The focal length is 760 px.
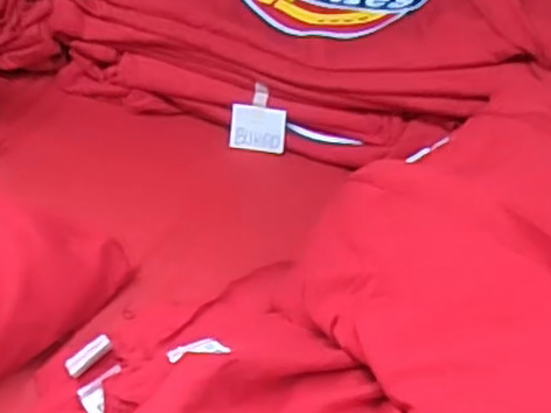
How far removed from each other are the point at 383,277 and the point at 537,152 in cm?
13.4

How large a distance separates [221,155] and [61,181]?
0.540ft

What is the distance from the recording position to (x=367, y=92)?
2.220 ft

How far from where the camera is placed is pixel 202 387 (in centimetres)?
43.1

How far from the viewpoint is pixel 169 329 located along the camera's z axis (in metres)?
0.523

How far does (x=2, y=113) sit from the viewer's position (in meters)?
0.771

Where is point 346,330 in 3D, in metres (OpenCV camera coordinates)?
(0.045, 0.079, 0.486)

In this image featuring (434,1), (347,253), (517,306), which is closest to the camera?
(517,306)

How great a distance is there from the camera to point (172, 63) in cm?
73.8

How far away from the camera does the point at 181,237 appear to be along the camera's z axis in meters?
0.631

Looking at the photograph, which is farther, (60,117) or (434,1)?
(60,117)

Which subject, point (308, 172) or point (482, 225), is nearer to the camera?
point (482, 225)

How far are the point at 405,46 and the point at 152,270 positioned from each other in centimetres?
29.0

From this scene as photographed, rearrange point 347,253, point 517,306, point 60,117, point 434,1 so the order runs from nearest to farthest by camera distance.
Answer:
point 517,306 → point 347,253 → point 434,1 → point 60,117

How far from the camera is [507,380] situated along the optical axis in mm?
431

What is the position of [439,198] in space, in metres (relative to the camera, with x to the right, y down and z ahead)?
(0.112, -0.005, 0.522)

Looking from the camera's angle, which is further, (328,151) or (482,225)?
(328,151)

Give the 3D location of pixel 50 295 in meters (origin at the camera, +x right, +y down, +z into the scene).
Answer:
(-0.156, 0.062, 0.528)

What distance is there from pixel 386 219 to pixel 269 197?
177mm

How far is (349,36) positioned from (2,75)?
0.370 m

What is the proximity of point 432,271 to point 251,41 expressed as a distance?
0.325 meters

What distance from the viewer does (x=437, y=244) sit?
0.500 metres

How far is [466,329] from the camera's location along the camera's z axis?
1.500ft
